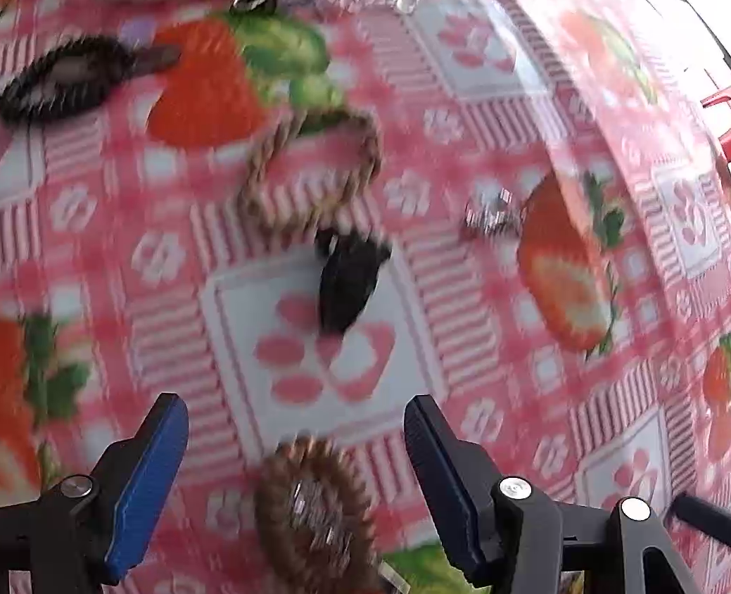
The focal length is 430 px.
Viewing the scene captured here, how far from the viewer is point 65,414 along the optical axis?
0.120 meters

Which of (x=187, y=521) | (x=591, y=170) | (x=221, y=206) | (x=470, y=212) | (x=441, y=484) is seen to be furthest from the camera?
(x=591, y=170)

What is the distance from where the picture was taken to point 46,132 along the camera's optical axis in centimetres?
13.3

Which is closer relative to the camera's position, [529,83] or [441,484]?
[441,484]

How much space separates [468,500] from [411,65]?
18.2 centimetres

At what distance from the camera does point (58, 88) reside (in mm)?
130

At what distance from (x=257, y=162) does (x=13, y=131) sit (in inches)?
4.40

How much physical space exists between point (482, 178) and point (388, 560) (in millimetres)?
159

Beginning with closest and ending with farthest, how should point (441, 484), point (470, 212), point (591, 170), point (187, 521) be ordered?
point (441, 484), point (187, 521), point (470, 212), point (591, 170)

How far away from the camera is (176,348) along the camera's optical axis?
0.444 feet

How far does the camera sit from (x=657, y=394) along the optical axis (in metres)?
0.190

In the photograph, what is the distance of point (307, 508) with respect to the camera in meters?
0.134

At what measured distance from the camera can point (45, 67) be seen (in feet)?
0.418

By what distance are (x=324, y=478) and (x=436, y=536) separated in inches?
2.11

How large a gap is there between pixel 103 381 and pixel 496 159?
184mm

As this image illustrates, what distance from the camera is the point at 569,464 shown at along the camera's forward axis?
0.169m

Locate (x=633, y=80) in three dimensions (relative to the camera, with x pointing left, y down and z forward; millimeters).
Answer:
(-197, -147, 237)

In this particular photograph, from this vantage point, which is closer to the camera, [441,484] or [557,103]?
[441,484]

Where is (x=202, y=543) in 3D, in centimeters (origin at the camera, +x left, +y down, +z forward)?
(5.3, 8.7, 12.6)

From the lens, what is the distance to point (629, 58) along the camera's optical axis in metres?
0.244

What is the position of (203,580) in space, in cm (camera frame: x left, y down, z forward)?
(5.3, 10.2, 12.3)

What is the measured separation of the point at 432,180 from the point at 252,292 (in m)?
0.086
